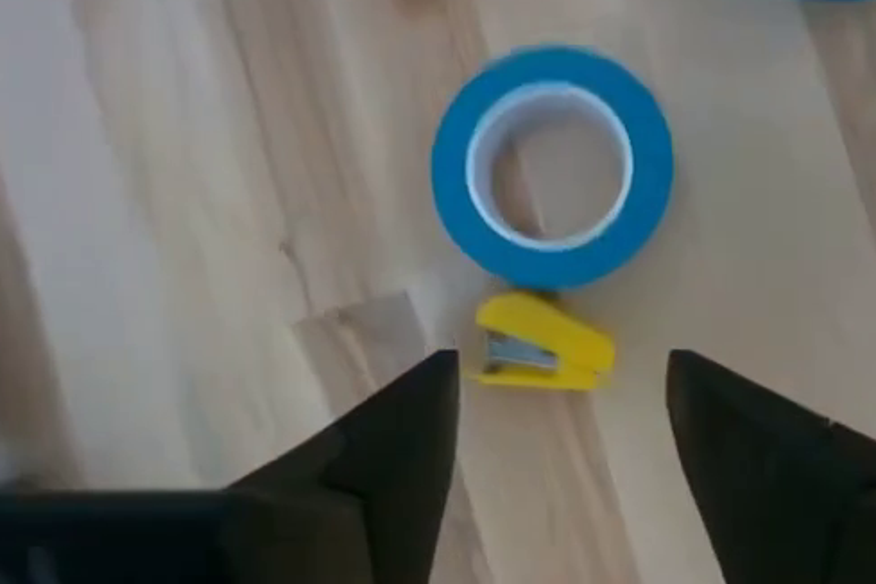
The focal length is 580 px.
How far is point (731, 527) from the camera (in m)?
0.082
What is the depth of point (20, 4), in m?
0.198
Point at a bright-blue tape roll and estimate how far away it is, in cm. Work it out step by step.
Pixel: (552, 79)
Edge pixels: (466, 253), (638, 80)
Apparent size = √((638 - 466)² + (253 - 80)²) = 244 px
True size ≈ 6.0 cm
Distance = focal length × true size / apparent size = 580 × 6.0 / 244 = 14.3 cm
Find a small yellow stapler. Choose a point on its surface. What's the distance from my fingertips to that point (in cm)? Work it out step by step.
Where the fingertips would meet: at (568, 374), depth ≈ 11.0 cm
Small yellow stapler: at (549, 353), depth ≈ 15.5 cm
Ahead = object depth - fingertip depth = 15.5 - 11.0 = 4.5 cm
Right of the fingertips ≈ -0.1 cm
Down from the fingertips ≈ 0.3 cm
Distance = √(ahead² + right² + down²) = √(4.5² + (-0.1)² + 0.3²) = 4.5 cm
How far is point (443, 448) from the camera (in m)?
0.089
